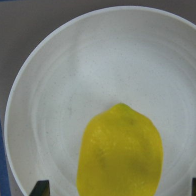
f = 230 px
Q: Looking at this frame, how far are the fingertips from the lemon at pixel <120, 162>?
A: 0.020 meters
